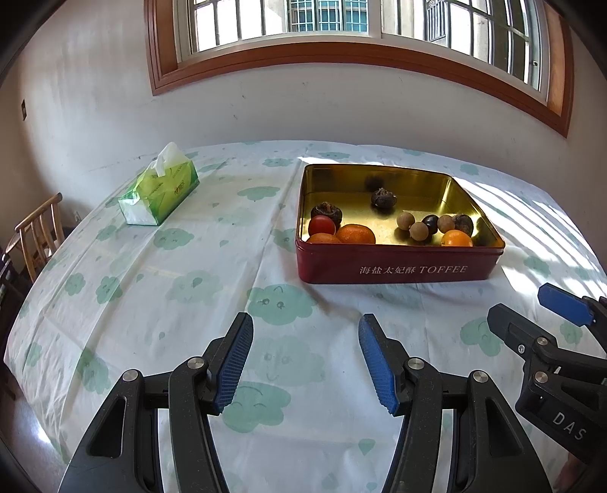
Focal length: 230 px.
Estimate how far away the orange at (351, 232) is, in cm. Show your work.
Physical span ~ 4.0 cm
Endpoints: (336, 232), (374, 234)
Apparent span = sqrt((374 - 336)**2 + (234 - 232)**2) = 38 px
Depth = focal length * physical span / apparent span = 230 * 4.0 / 38 = 24.2 cm
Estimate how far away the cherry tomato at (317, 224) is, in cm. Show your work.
Physical span ~ 2.9 cm
Endpoints: (308, 225), (334, 224)
Apparent span = sqrt((334 - 308)**2 + (225 - 224)**2) = 26 px
Depth = focal length * physical span / apparent span = 230 * 2.9 / 26 = 25.7 cm
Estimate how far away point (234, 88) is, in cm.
56.4
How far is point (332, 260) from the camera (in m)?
0.208
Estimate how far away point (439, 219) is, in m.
0.256
